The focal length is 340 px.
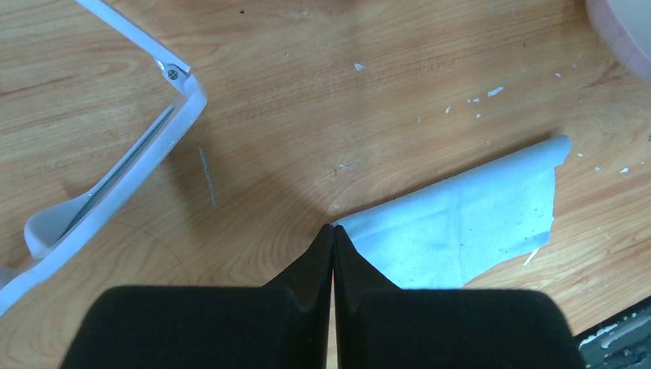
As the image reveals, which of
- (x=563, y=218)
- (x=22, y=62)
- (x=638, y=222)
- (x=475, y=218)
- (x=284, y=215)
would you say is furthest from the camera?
(x=638, y=222)

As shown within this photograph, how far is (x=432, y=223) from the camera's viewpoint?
0.549 ft

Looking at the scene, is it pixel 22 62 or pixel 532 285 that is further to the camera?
pixel 532 285

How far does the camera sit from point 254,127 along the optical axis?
12.6 cm

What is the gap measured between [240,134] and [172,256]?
55mm

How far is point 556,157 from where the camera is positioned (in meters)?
0.18

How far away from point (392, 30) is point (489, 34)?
0.05m

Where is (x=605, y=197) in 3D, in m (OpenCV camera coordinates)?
(0.179, 0.008, 0.210)

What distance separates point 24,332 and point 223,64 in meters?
0.12

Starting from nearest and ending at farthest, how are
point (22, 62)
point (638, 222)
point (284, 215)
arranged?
point (22, 62) < point (284, 215) < point (638, 222)

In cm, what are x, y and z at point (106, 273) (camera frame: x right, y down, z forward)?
(-8.2, 3.4, 12.7)

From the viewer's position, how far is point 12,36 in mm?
96

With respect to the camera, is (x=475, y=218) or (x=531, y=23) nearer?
(x=531, y=23)

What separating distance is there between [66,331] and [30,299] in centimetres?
1.8

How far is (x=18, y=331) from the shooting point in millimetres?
125

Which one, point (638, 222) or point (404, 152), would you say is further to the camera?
point (638, 222)

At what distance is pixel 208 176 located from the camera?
0.417 feet

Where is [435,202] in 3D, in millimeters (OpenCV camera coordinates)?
(53, 9, 163)

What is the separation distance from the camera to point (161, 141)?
0.08 meters

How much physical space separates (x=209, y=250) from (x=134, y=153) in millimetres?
47

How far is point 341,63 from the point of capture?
0.420 ft

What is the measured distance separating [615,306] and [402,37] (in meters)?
0.29

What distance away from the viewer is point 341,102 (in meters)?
0.13
